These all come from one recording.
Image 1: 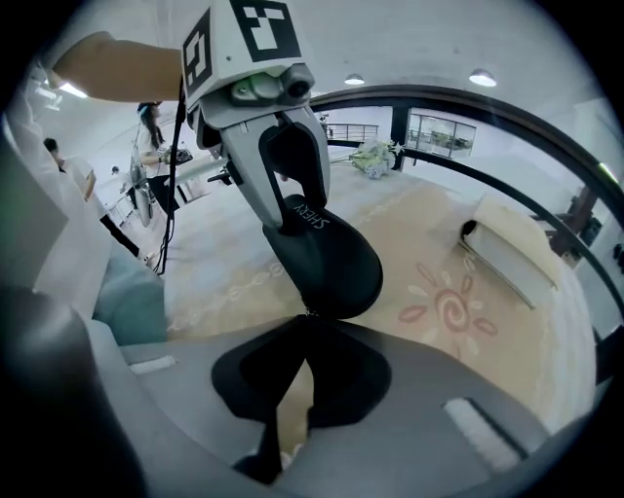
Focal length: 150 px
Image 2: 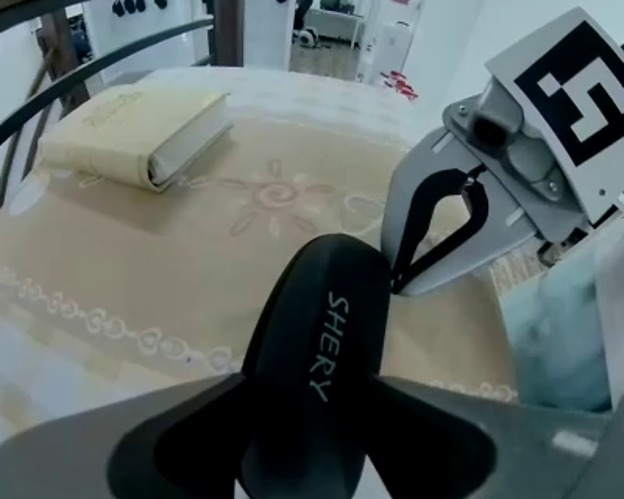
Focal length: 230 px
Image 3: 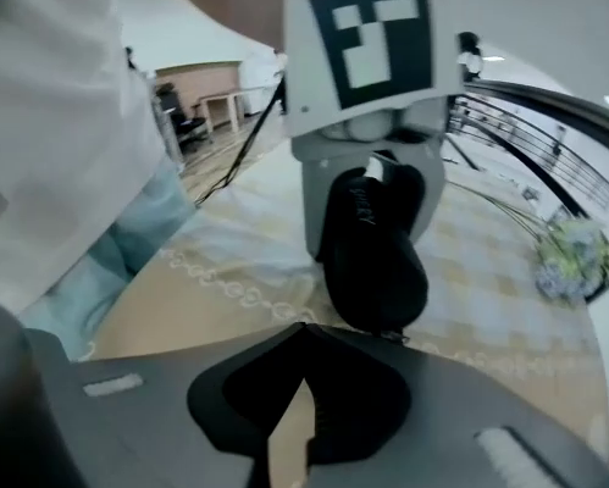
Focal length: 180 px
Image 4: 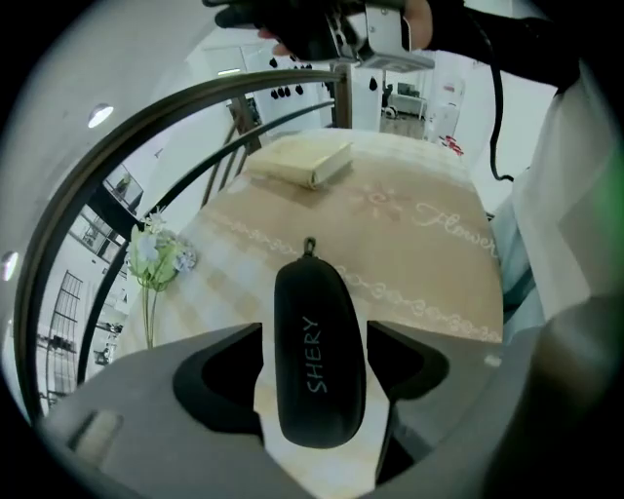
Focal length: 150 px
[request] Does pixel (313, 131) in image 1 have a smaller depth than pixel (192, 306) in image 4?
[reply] Yes
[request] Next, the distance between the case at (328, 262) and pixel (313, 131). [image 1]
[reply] Roughly 12.8 centimeters
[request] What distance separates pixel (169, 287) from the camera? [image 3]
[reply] Roughly 16.0 centimeters
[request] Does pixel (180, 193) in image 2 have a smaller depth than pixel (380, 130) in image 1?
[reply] Yes
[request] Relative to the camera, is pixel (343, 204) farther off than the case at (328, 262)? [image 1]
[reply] Yes
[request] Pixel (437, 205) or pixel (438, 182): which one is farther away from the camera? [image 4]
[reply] Pixel (438, 182)
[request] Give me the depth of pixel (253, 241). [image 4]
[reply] Roughly 21.6 centimeters
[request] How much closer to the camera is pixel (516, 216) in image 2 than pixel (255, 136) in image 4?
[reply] 34.6 centimeters
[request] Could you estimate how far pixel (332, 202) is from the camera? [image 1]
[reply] Roughly 26.0 centimeters
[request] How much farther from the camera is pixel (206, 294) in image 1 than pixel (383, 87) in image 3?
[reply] 7.2 centimeters
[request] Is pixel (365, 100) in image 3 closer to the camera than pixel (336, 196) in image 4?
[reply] Yes
